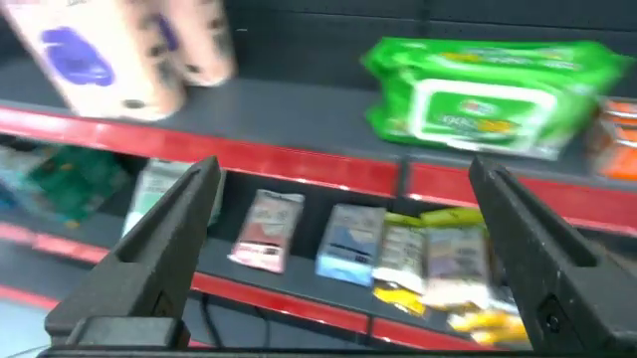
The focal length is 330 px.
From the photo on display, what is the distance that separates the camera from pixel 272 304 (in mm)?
701

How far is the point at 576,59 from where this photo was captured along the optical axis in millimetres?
293

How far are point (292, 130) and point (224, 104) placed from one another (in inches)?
4.73

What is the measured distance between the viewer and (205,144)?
0.415 meters

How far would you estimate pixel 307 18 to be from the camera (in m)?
0.572

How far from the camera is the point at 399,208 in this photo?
808mm

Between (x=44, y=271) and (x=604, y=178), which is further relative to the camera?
(x=44, y=271)

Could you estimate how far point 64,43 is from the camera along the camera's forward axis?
1.264 feet

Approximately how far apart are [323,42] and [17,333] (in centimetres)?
134.8

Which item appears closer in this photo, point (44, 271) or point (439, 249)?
point (439, 249)

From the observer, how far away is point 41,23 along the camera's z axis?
0.374 m

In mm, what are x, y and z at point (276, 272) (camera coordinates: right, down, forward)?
(-86, 204, 725)

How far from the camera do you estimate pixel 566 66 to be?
289 millimetres

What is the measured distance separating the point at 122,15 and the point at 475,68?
361 mm

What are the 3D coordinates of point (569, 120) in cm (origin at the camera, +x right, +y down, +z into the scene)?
(23.8, -5.6, 30.5)

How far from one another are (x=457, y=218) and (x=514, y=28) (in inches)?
15.64

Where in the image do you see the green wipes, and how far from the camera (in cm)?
(498,85), 29.4 cm

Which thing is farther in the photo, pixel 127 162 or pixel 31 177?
pixel 127 162
